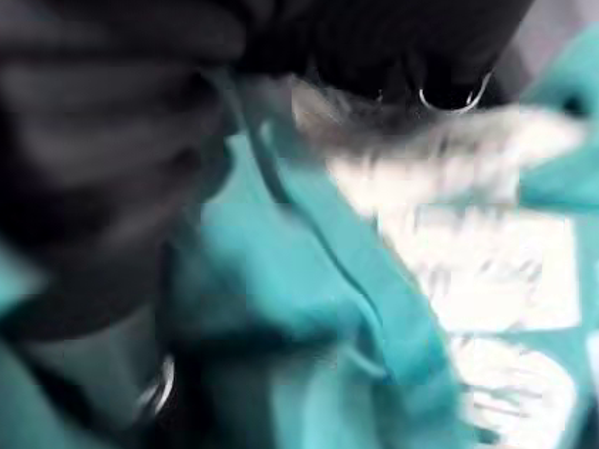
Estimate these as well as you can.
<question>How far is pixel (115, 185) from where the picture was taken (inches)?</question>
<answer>About 2.8 in from the camera.</answer>
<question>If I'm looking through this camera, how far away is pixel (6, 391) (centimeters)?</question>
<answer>Pixel (6, 391) sits about 6.8 cm away.</answer>
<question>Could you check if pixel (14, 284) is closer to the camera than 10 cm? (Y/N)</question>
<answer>Y</answer>
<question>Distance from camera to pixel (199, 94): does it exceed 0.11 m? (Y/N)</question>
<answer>N</answer>
